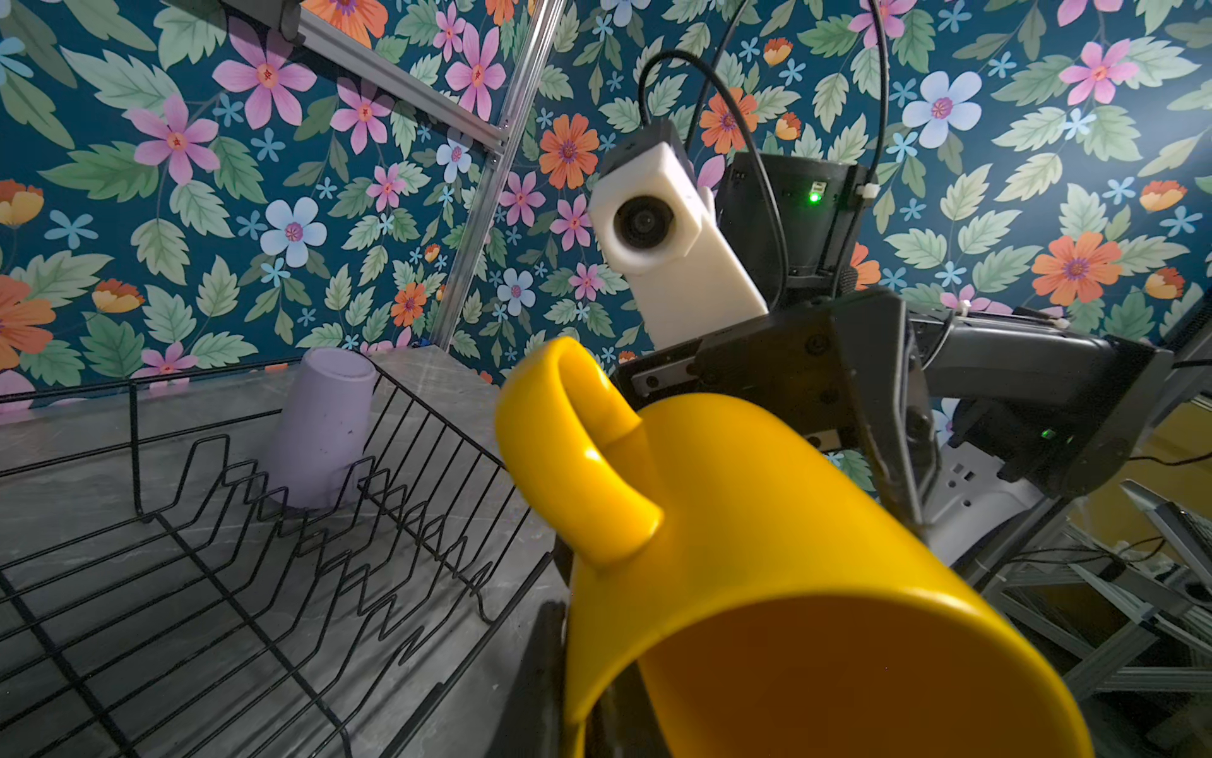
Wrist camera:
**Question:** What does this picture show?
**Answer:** A robot's gripper holds a yellow mug beside a black wire dish rack with a light purple cup in it, with another robot arm and dark blue floral wallpaper behind.

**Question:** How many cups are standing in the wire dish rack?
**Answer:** There is one cup in the rack.

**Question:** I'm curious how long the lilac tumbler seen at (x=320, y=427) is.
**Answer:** 6.0in

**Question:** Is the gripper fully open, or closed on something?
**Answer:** Closed on a mug

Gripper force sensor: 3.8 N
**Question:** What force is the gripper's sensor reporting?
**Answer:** The gripper force sensor reads 3.8 N.

